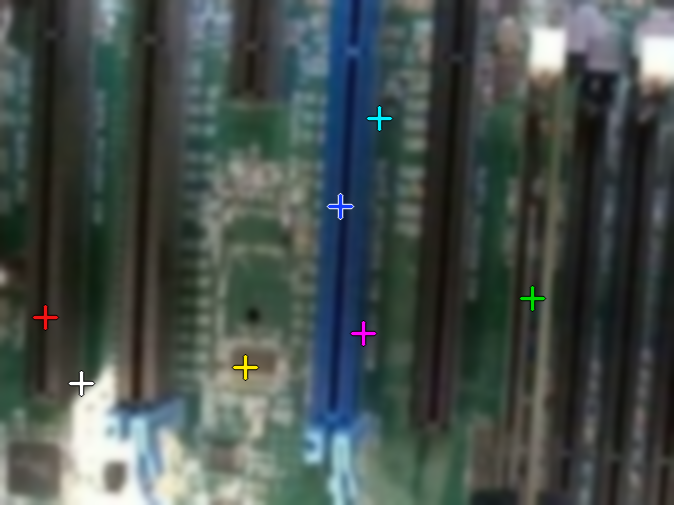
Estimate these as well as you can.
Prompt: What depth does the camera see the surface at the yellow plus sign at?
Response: Close to 19.7 cm.

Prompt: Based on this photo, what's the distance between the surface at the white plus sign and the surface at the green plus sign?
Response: Straight line: 9.8 cm.

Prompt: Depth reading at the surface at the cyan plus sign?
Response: 18.9 cm, roughly.

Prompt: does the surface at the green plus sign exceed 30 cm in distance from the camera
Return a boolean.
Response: false

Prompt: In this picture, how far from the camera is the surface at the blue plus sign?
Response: 18.5 cm.

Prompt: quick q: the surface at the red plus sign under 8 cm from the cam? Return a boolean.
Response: false

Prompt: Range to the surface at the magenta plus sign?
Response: Around 19.2 cm.

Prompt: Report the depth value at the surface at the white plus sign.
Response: Somewhere near 20.2 cm.

